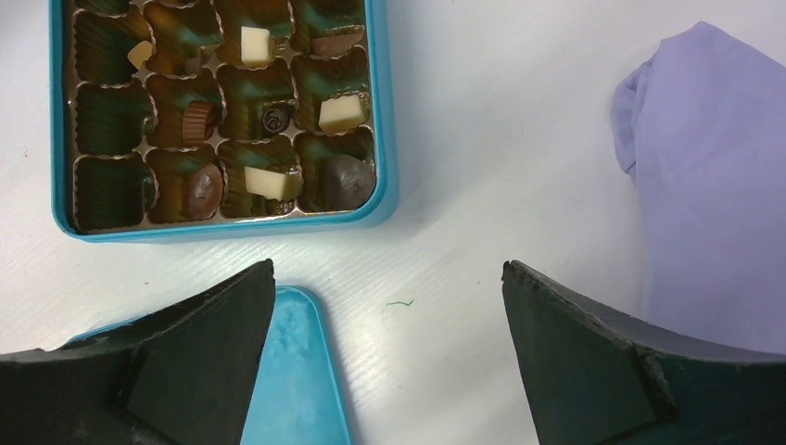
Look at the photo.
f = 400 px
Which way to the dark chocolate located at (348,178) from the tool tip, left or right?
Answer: left
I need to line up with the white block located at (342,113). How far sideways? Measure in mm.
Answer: left: 26 millimeters
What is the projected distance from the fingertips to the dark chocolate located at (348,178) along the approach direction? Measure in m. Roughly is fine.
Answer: 0.09 meters
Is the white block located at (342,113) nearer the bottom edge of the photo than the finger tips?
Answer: no
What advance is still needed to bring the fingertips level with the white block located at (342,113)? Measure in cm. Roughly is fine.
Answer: 11 centimeters
